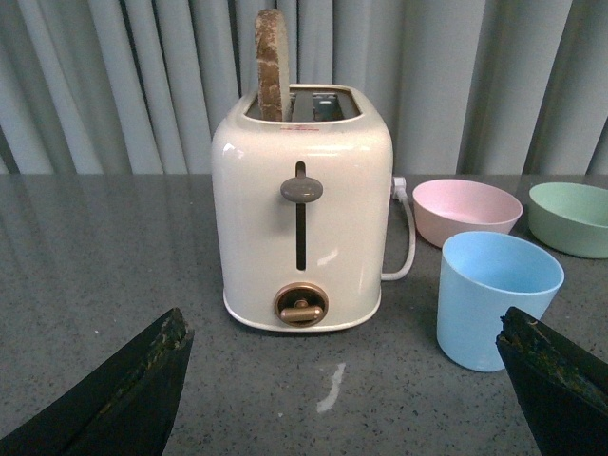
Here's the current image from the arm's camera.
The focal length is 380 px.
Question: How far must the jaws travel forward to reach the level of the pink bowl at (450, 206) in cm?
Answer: It's 35.9 cm.

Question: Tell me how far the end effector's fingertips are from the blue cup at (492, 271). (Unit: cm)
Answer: Estimated at 23.9 cm.

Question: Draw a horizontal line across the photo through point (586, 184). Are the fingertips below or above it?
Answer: The fingertips appear below point (586, 184) in the photo.

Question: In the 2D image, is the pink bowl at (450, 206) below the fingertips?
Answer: No.

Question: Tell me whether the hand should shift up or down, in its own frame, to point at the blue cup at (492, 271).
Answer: To aim directly at the blue cup at (492, 271), the end effector must shift, in its own frame, down.

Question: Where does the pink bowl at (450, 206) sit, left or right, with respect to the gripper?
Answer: Right, as far as I can tell.

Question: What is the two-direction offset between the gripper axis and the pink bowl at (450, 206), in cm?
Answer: Move the gripper 18.0 cm to the right and 14.3 cm down.

